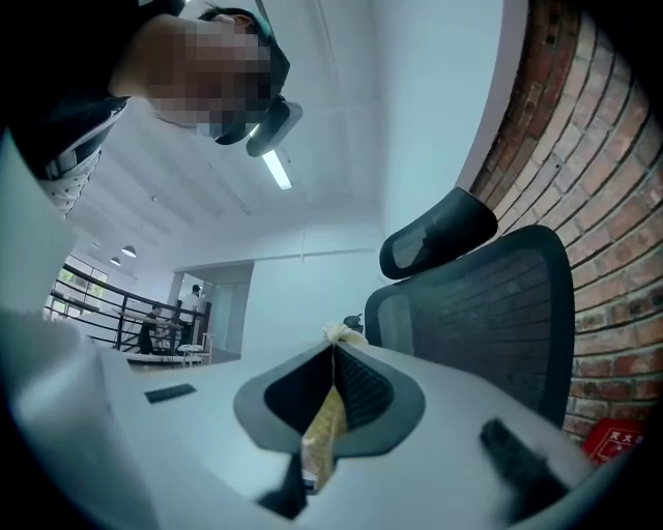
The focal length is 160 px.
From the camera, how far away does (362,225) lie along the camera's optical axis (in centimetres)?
272.1

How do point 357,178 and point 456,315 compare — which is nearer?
point 456,315

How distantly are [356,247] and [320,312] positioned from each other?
1.188 meters

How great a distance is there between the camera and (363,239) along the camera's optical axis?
8.568 feet

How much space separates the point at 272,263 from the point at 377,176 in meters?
2.370

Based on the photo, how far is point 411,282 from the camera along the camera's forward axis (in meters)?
0.426

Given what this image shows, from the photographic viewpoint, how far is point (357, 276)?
7.901 feet

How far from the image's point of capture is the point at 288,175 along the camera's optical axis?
2.086m

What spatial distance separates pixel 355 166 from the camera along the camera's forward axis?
85.99 inches

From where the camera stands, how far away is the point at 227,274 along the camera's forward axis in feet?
12.109

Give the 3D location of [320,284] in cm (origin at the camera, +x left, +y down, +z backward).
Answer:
(23.0, 29.4, -246.7)

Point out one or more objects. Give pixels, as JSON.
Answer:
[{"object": "yellow strip", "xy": [325, 427]}]

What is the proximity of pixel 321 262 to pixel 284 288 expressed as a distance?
76.4cm

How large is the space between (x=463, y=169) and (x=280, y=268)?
2.721m

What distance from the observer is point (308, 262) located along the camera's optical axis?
2648mm

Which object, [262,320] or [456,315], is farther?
[262,320]

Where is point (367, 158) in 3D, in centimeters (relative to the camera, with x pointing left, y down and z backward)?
(-47.8, -159.6, -204.6)

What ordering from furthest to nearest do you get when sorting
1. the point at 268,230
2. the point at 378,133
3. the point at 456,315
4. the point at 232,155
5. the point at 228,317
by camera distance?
1. the point at 228,317
2. the point at 268,230
3. the point at 232,155
4. the point at 378,133
5. the point at 456,315
